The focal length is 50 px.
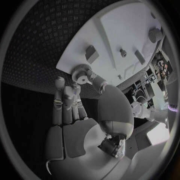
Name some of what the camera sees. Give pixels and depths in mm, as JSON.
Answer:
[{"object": "gear", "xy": [79, 71], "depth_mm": 124}]

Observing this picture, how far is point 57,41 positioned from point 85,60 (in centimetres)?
6.8

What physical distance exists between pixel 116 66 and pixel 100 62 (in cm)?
5.6

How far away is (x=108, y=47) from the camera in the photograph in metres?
0.094

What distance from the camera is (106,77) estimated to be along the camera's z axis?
0.208 metres

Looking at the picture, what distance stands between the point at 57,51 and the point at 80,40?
0.048 meters

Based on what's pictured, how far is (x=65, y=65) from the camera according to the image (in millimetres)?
106

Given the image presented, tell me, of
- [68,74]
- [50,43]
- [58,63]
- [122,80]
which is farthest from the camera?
[122,80]

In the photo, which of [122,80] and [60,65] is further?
[122,80]

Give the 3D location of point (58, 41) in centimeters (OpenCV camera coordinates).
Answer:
(-5.2, -6.8, 6.5)

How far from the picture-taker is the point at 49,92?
17.1 cm

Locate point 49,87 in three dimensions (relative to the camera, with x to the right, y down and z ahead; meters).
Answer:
(-0.145, -0.006, 0.153)

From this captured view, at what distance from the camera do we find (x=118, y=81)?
0.302 m

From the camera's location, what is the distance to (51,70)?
0.107 m

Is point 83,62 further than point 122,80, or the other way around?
point 122,80

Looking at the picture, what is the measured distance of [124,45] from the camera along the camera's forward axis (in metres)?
0.080

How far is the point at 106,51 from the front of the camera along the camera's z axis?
4.01 inches

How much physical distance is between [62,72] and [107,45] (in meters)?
0.123
